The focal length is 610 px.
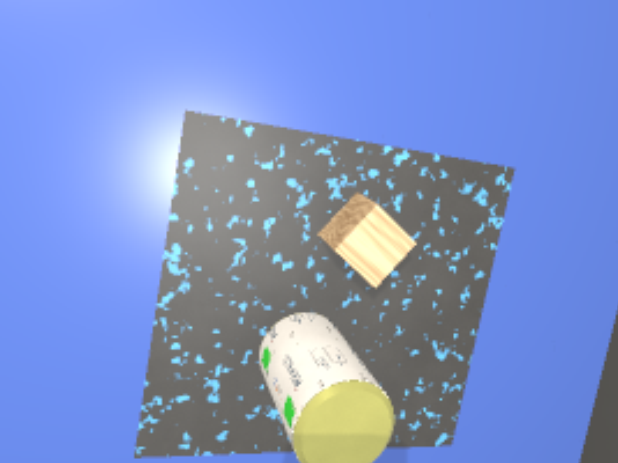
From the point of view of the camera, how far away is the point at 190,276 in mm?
461

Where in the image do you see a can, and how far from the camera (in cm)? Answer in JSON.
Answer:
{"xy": [325, 397], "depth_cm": 37.5}

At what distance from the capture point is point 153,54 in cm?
41.7

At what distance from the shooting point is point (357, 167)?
1.549ft

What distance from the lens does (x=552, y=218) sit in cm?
53.1

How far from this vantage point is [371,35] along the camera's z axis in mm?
449

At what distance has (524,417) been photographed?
0.579 metres

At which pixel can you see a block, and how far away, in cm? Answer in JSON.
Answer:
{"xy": [366, 239], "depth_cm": 44.0}
